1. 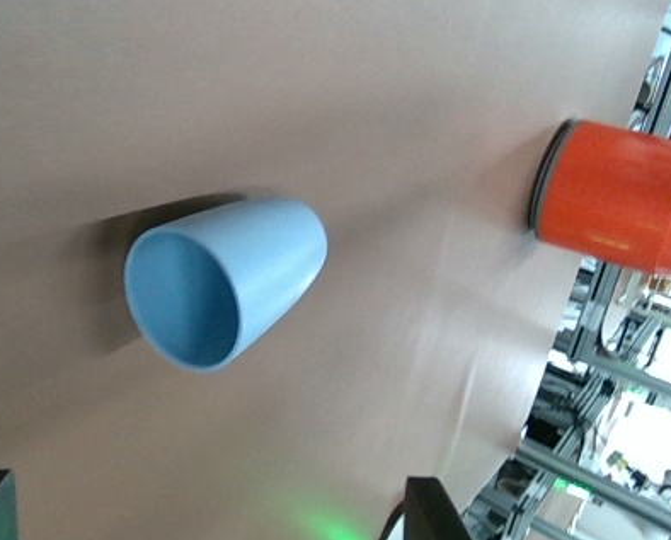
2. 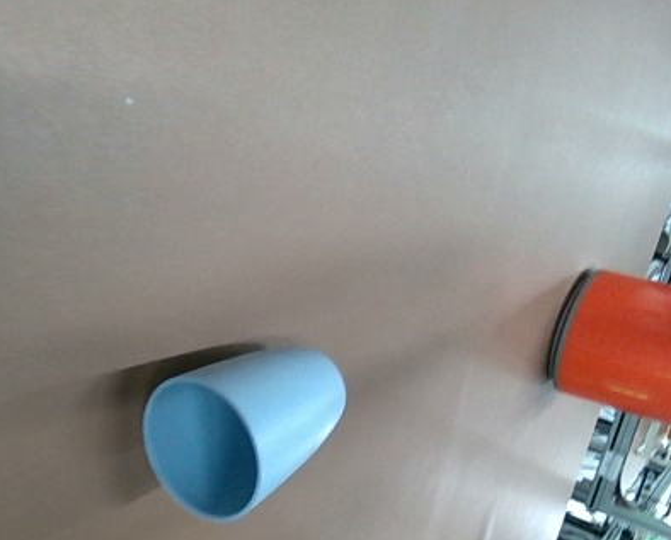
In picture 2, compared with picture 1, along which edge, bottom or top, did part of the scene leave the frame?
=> bottom
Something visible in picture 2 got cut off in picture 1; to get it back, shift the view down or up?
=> up
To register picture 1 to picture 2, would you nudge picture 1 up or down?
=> down
